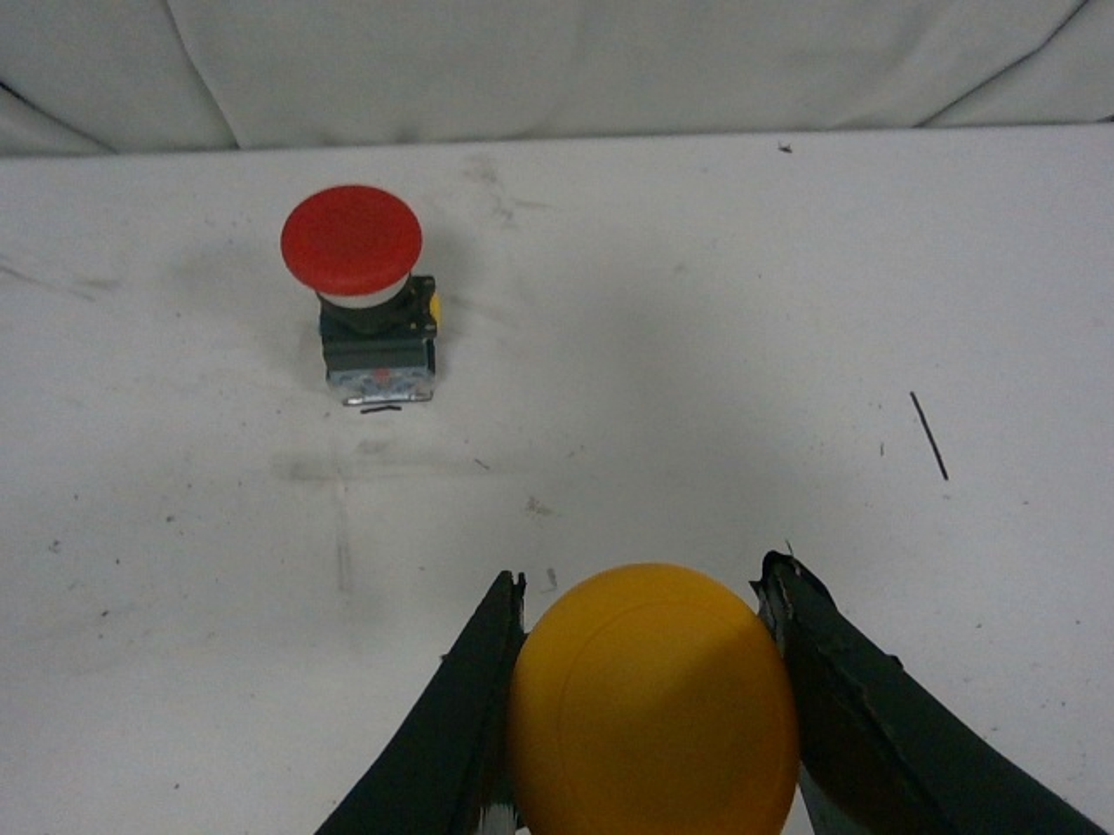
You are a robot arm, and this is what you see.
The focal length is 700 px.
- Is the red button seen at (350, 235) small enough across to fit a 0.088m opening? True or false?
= true
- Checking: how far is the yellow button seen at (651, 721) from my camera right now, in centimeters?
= 7.6
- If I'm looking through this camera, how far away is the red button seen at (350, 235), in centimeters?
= 19.0
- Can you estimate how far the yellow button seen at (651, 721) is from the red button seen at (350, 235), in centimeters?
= 15.7
